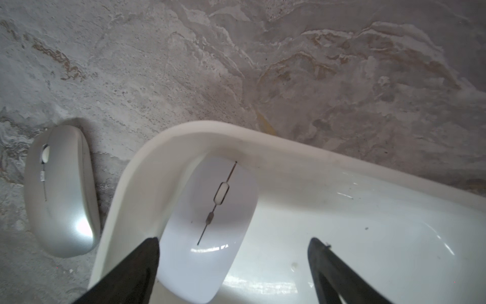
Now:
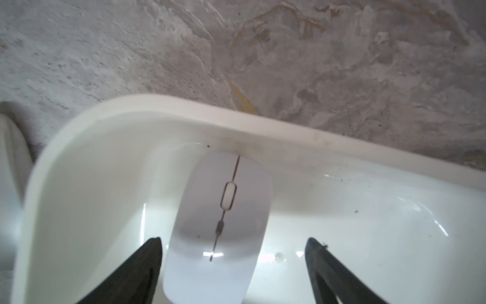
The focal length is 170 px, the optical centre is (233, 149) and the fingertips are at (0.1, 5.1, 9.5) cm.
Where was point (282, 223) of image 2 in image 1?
[297, 233]
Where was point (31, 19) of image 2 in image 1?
[107, 58]
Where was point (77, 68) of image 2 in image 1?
[136, 95]
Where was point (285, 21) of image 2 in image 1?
[303, 66]
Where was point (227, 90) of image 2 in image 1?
[253, 116]
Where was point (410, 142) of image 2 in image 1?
[414, 169]
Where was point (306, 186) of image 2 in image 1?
[319, 200]
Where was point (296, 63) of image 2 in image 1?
[312, 98]
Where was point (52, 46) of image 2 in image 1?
[119, 78]
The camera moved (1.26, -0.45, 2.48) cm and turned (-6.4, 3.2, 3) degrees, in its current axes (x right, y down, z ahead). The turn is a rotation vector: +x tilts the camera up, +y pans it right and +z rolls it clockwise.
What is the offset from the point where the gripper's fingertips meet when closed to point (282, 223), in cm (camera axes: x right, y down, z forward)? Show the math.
In image 1: (297, 233)
Lens distortion: small
Without the rotation = (297, 233) rotated by (6.4, -3.2, -3) degrees = (287, 206)
Disparity in y = 206 - 223 = -17 px
Pixels from centre = 206 - 149 = 57 px
Depth = (focal length * move down - pixels from centre * move ahead) / disparity = (170 * (-0.45) - 57 * 2.48) / (-17) = (-76.5 - 141.36) / (-17) = -217.86 / (-17) = 12.8 cm
Right of the camera ~ 3.7 cm
Down from the camera ~ 5.2 cm
From the fingertips = (right, down, depth) - fingertips = (3.7, 5.2, 12.8) - (0.1, 5.1, 9.5) = (3.6, 0.1, 3.3) cm
Between the fingers? no
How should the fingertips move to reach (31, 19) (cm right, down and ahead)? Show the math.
In image 1: (107, 58)
Lens distortion: small
Without the rotation = (107, 58) rotated by (6.4, -3.2, -3) degrees = (76, 35)
Disparity in x = 76 - 31 = 45 px
Pixels from centre = 76 - 233 = -157 px
Depth = (focal length * move right - pixels from centre * move ahead) / disparity = (170 * 1.26 - (-157) * 2.48) / 45 = (214.2 - (-389.36)) / 45 = 603.56 / 45 = 13.4 cm
Right of the camera ~ -16.0 cm
Down from the camera ~ -9.6 cm
From the fingertips = (right, down, depth) - fingertips = (-16.0, -9.6, 13.4) - (0.1, 5.1, 9.5) = (-16.1, -14.7, 3.9) cm
Between the fingers? no
